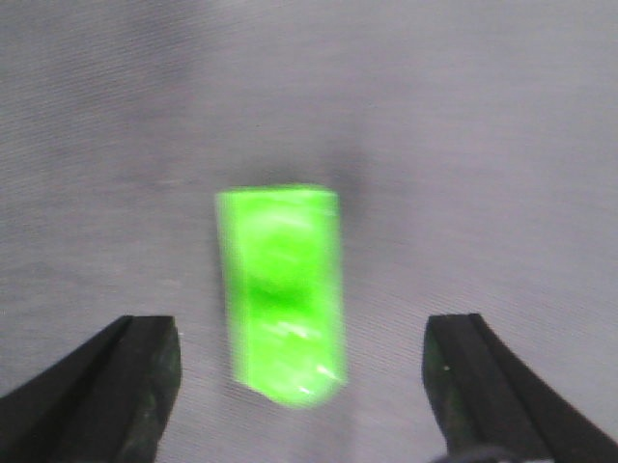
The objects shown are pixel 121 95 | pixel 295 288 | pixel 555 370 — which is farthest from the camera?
pixel 555 370

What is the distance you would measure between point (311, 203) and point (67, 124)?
0.337 feet

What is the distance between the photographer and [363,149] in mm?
194

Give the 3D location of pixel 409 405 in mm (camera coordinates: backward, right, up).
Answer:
(-205, 48, -83)

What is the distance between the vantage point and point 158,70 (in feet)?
0.60

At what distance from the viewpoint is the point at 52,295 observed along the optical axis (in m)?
0.19

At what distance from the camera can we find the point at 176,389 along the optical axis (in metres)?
0.11

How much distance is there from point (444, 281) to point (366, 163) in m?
0.06

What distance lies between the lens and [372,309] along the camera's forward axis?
200 millimetres

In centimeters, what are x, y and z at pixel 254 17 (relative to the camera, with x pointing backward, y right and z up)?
(-18.5, -1.7, 7.4)

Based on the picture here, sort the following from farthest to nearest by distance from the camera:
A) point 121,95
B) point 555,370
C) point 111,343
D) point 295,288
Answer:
1. point 555,370
2. point 121,95
3. point 295,288
4. point 111,343

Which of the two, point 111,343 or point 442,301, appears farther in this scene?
point 442,301

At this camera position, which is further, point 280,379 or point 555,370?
point 555,370

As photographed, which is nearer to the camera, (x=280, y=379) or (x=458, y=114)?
(x=280, y=379)

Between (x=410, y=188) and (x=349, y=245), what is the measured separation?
0.114 ft

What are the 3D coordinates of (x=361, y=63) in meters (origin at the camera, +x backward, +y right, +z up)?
(-0.189, 0.025, 0.058)

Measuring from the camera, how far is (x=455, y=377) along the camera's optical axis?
9.0cm

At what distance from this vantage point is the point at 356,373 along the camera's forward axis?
0.20m

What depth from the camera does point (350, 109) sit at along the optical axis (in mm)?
191

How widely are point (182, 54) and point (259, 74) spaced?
0.03 meters

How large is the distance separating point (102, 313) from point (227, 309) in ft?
0.16

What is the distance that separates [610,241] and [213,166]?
0.17 metres

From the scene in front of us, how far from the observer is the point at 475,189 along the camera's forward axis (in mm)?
199
